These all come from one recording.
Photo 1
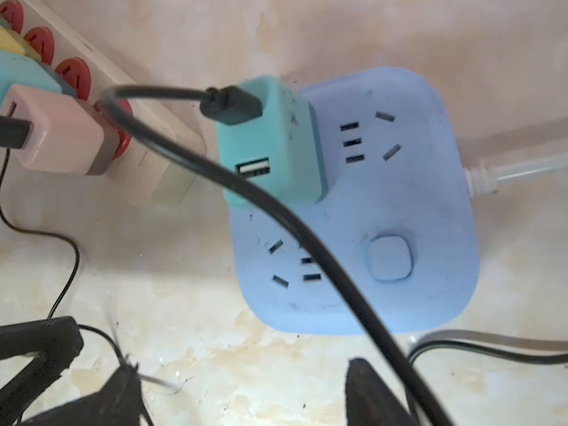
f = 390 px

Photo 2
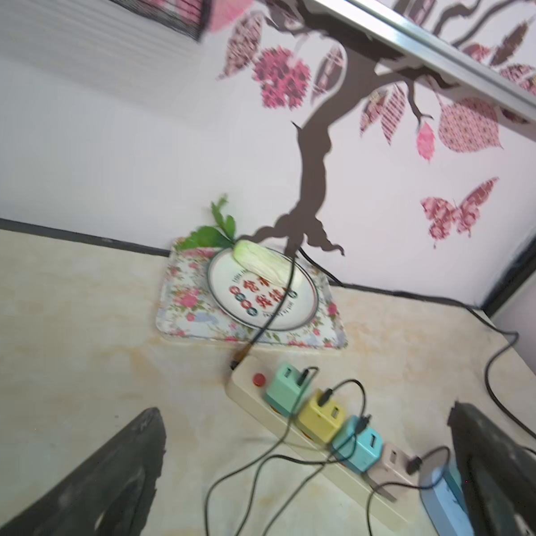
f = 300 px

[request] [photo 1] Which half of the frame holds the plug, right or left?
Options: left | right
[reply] left
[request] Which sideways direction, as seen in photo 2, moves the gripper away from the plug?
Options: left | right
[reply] left
